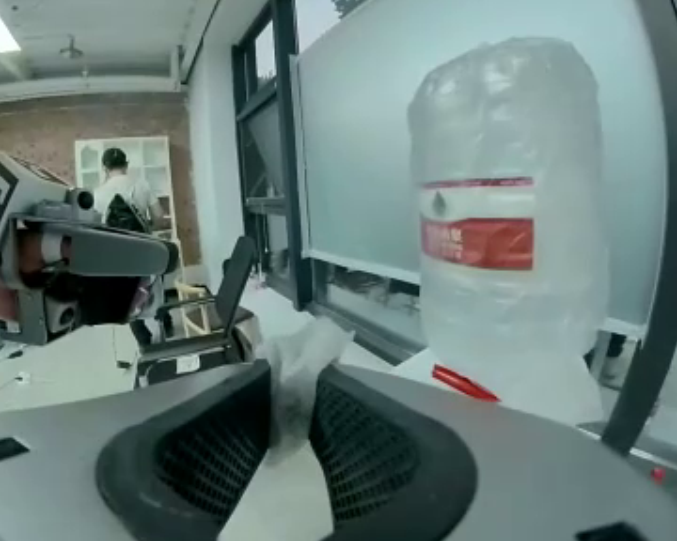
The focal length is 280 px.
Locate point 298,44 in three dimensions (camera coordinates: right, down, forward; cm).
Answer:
(-21.3, -143.9, 144.4)

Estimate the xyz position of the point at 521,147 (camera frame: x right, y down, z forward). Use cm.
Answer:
(19.3, -11.8, 25.6)

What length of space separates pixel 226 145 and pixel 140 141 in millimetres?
1160

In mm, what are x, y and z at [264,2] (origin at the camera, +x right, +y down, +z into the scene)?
(-474, -1946, 1461)

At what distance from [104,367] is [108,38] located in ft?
9.721

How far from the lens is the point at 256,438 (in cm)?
9.4

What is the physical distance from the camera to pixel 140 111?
2.372 meters

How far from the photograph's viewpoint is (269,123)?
185.7 centimetres

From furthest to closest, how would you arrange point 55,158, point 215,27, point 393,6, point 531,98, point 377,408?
point 55,158 → point 215,27 → point 393,6 → point 531,98 → point 377,408

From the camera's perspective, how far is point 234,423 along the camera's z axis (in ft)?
0.263

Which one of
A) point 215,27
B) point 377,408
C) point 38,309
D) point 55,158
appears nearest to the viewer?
point 377,408

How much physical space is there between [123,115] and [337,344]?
3638mm

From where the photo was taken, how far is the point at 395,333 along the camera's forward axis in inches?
59.19

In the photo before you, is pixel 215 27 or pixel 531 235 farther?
pixel 215 27

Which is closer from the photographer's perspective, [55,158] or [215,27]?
[215,27]

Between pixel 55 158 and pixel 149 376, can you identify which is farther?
pixel 55 158

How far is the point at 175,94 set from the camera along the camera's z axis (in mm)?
2553

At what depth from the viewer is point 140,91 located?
222.9 cm

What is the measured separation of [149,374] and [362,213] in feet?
3.772

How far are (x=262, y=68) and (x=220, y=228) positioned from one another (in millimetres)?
1449

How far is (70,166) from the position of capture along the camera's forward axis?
207.5 cm

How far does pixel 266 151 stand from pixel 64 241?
2.082m

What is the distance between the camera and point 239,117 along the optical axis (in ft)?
6.951
